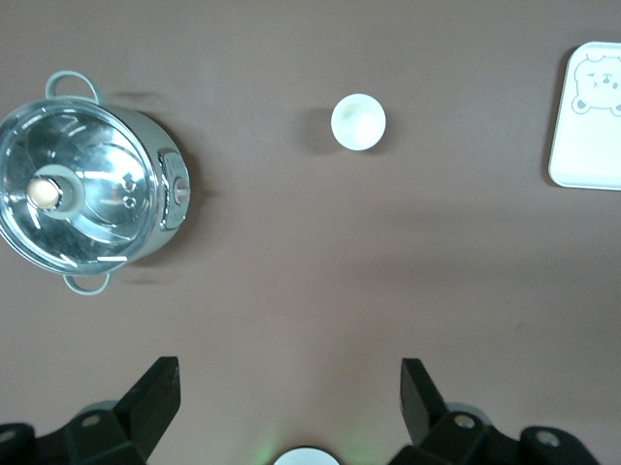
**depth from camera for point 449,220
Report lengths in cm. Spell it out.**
Sixty-four centimetres.

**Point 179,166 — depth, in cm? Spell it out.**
Fifty-seven centimetres.

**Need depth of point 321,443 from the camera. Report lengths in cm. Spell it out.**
Seventy-three centimetres.

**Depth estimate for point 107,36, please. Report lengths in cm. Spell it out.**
Sixty centimetres.

